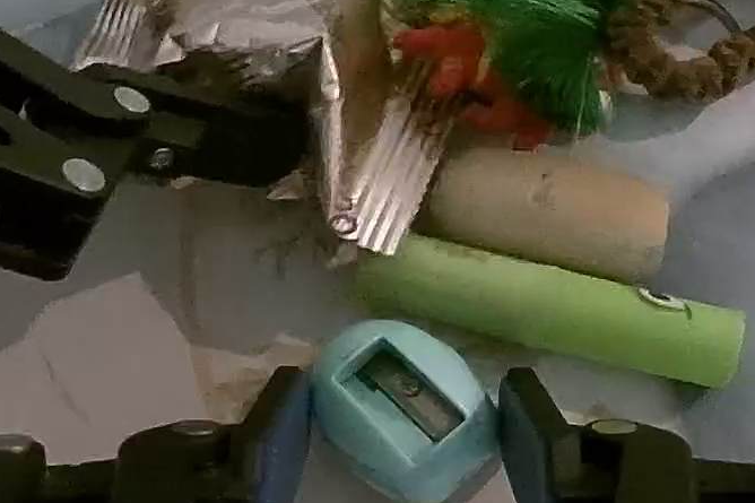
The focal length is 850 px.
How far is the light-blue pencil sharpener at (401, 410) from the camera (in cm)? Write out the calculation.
Physical size ≈ 2.4 cm
Opposite edges: (346, 457), (463, 359)
Apparent size = sqrt((463 - 346)^2 + (457 - 359)^2) = 153 px
Depth = focal length * physical size / apparent size = 850 * 2.4 / 153 = 13.3 cm
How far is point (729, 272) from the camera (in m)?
0.18
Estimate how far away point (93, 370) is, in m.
0.18
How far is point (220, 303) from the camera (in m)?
0.19
